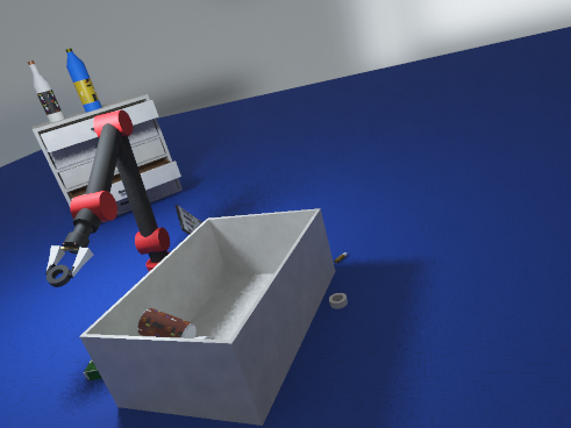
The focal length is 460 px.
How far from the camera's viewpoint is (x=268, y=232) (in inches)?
57.13

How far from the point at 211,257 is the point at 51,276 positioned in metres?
0.473

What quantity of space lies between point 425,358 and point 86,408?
835 millimetres

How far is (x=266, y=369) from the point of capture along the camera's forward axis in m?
0.977

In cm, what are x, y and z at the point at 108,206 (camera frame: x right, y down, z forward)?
(-53.3, -2.2, 138.7)

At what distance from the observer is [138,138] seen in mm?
2544

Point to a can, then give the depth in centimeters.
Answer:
(164, 326), 102.9 centimeters

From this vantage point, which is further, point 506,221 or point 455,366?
point 506,221

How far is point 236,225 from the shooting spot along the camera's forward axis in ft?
4.863

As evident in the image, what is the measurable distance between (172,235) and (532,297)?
1490mm

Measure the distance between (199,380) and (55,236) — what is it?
1924 mm

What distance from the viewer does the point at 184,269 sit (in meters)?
1.374

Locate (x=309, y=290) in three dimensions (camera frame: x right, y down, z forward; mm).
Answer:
(66, 207, 1235)

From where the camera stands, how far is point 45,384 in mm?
1269

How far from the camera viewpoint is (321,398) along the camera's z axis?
0.969 m

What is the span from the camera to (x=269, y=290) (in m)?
1.017

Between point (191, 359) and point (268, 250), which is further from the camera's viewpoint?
point (268, 250)

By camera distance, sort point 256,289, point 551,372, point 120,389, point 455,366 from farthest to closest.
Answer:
point 256,289
point 120,389
point 455,366
point 551,372
